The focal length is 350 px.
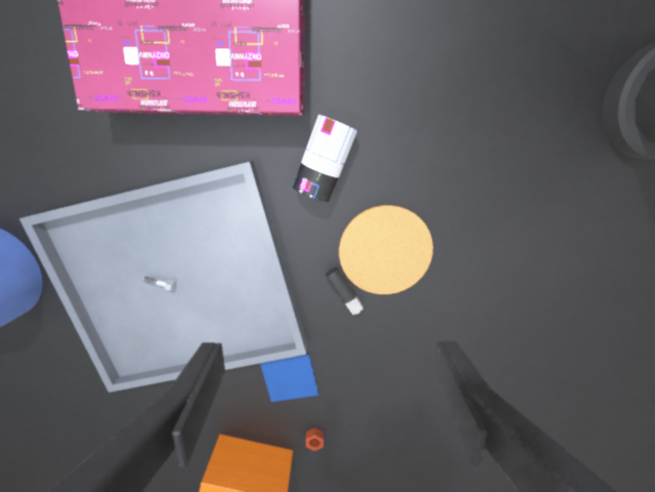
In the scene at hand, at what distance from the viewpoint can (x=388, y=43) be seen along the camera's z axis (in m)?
0.273

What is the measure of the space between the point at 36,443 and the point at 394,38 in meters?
0.567

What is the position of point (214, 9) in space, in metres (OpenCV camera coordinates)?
(-0.076, -0.158, 0.233)

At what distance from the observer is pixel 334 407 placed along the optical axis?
38.1 cm

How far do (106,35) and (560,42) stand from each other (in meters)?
0.333

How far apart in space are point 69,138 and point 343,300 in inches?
10.94

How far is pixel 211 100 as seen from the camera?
25.0 centimetres

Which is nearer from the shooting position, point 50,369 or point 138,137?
point 138,137

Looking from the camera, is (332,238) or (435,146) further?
(332,238)

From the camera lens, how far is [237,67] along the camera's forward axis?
243 mm

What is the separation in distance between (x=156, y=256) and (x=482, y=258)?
0.306 m

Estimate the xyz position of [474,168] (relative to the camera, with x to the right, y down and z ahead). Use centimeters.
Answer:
(12.7, -6.7, 30.1)

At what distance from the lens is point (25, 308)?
333mm

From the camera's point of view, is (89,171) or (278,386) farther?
(278,386)

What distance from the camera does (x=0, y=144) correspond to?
30.2 cm

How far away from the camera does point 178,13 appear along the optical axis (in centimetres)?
23.4

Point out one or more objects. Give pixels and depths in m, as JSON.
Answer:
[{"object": "tile", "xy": [290, 377], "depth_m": 0.367}, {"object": "box", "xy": [186, 55], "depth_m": 0.241}, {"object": "battery", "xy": [323, 159], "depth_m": 0.268}, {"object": "nut", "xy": [312, 442], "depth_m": 0.391}, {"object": "plug", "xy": [344, 290], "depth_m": 0.322}, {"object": "tray", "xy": [185, 248], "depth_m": 0.325}]

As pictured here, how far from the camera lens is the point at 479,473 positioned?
406mm
